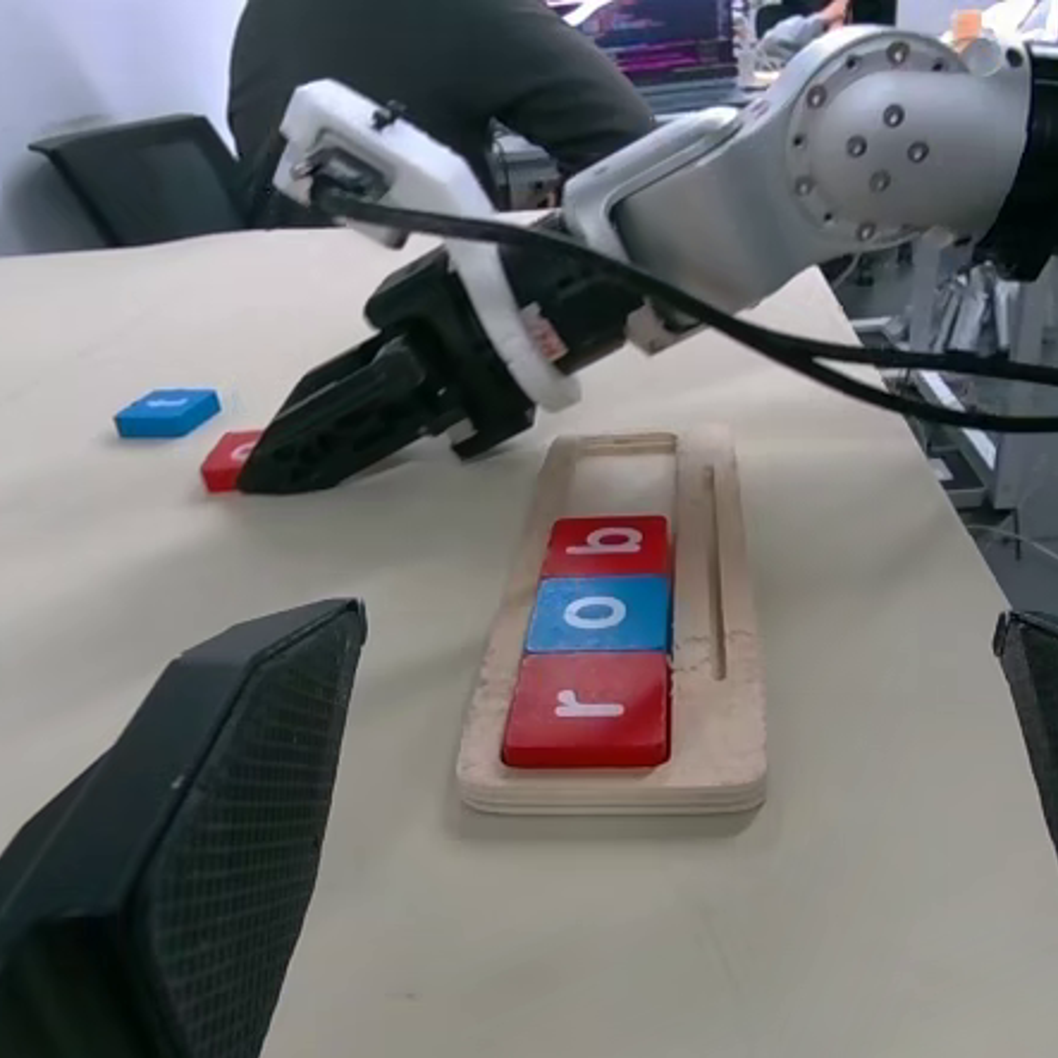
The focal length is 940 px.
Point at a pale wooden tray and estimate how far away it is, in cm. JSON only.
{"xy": [717, 770], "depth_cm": 17.3}
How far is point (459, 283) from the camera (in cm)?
27.0
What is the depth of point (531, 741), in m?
0.179
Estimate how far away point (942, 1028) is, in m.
0.132
